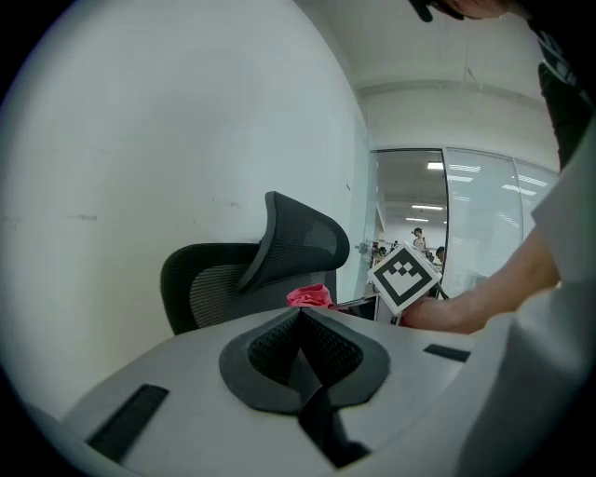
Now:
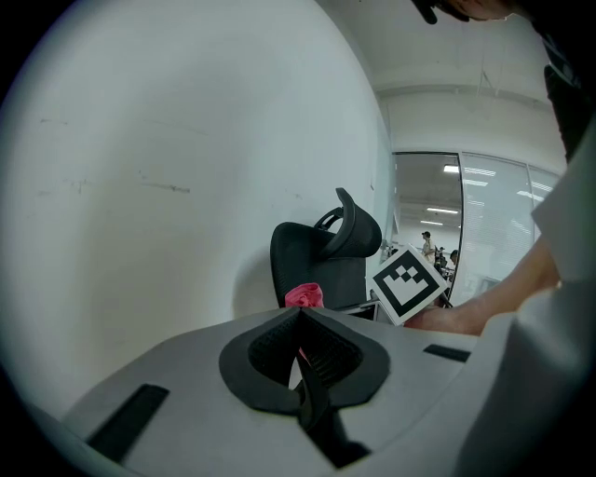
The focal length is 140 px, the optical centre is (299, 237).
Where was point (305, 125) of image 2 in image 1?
[247, 119]
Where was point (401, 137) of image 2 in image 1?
[382, 134]
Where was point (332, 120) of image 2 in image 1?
[290, 113]
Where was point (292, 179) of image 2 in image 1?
[224, 185]
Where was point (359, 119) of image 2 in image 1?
[330, 114]
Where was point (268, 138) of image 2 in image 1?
[188, 140]
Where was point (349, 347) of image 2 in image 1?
on the gripper
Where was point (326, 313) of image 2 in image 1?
on the gripper
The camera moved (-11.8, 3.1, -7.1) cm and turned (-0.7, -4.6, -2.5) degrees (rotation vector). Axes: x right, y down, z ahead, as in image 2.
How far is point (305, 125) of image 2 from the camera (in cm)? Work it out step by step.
Same point in image 1: (247, 119)
Lens distortion: too large to triangulate
Depth ≈ 36.3 cm
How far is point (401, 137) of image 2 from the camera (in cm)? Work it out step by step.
Same point in image 1: (382, 134)
Lens distortion: too large to triangulate
Depth ≈ 147.9 cm
